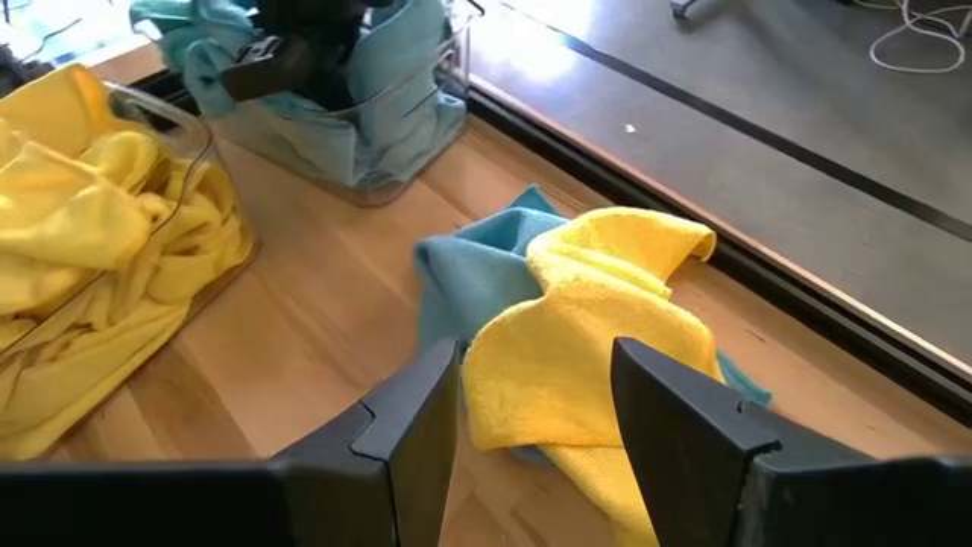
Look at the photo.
Does the loose yellow towel near <591, 327> show up to the left of the hand in the frame? Return JSON.
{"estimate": false}

Is the teal towel near <473, 265> out of reach for the gripper fingertips if they can only go 20 inches in a straight line? Return JSON.
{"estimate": false}

If the gripper moves 13 inches straight forward, do its fingertips overshoot the position level with the loose yellow towel near <591, 327>? Return JSON.
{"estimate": true}

